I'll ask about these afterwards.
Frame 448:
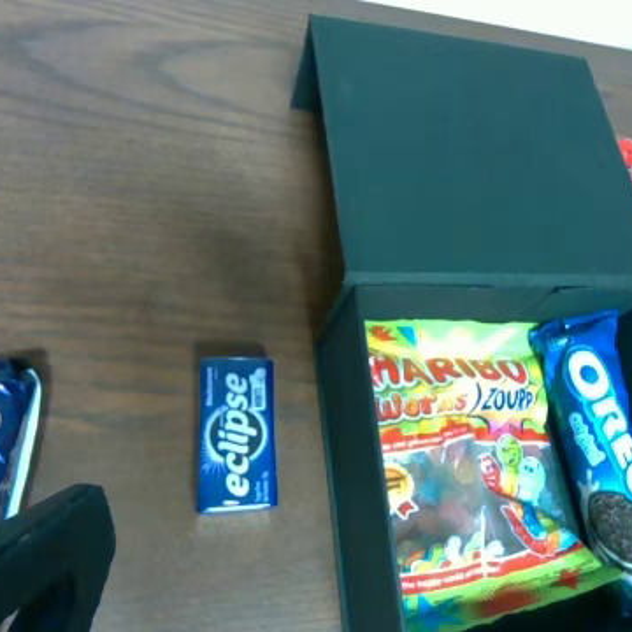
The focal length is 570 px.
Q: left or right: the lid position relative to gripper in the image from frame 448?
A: Right.
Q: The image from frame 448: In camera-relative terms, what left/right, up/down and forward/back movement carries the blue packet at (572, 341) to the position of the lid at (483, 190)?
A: Left 6.0 cm, up 8.6 cm, back 2.7 cm.
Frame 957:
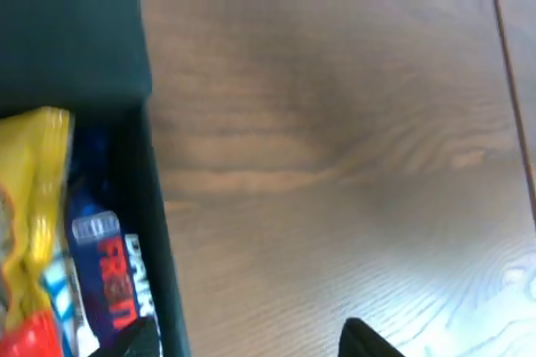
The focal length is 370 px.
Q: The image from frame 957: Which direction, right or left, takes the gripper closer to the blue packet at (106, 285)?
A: Left.
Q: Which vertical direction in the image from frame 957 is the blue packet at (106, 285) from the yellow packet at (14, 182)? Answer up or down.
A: Down.
